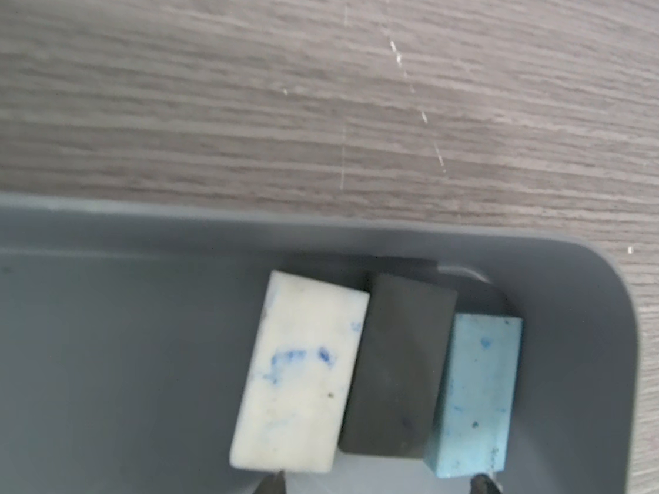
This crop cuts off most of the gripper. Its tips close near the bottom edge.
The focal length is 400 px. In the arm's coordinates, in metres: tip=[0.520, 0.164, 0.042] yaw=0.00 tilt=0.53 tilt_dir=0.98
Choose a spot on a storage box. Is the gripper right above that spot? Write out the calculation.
Storage box: pixel (23, 400)
Going straight down, the gripper lands at: (369, 450)
Gap right in the image ≈ -0.079 m
Gap up in the image ≈ 0.022 m
Image right, in the arm's axes = (cos(yaw), sin(yaw)) = (cos(0.00), sin(0.00)) = (1.000, 0.000)
Image up, in the arm's axes = (-sin(yaw), cos(yaw)) = (0.000, 1.000)
Move = gap right × image right + gap up × image up = -0.079 × (1.000, 0.000) + 0.022 × (0.000, 1.000) = (-0.079, 0.022) m
New position = tip + move = (0.520, 0.164) + (-0.079, 0.022) = (0.441, 0.186) m
Distance to move = √((-0.079)² + 0.022²) = 0.082 m
Lined up (within 0.02 m)? 0.082 ≥ 0.02, so no
